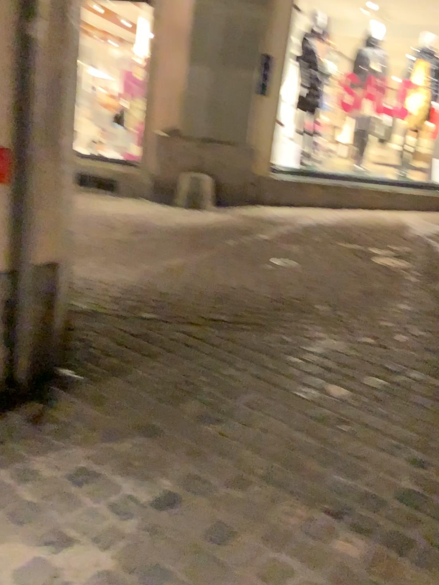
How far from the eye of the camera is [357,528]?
1755 mm

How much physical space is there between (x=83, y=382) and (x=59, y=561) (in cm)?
90

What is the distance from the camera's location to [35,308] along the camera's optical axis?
246cm

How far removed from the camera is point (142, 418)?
7.26 feet

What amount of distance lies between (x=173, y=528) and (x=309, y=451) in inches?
22.4

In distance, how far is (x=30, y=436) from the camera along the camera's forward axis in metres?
2.07

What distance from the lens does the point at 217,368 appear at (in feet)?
8.55

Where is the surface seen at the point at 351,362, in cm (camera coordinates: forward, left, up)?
(275, -58, -30)

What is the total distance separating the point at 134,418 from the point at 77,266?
1925mm

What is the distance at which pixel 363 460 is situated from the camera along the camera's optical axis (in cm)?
205

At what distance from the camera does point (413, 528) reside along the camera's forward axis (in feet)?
5.79

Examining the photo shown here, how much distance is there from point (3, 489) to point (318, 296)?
2.27 metres

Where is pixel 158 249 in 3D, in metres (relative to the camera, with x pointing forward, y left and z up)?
(4.62, 0.45, 0.32)

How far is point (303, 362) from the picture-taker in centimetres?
272

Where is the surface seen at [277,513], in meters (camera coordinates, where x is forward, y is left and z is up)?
(1.80, -0.16, -0.63)

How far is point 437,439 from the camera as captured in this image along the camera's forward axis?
220 centimetres

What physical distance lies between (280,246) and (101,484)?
10.9 feet

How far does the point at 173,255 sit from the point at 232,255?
1.44ft
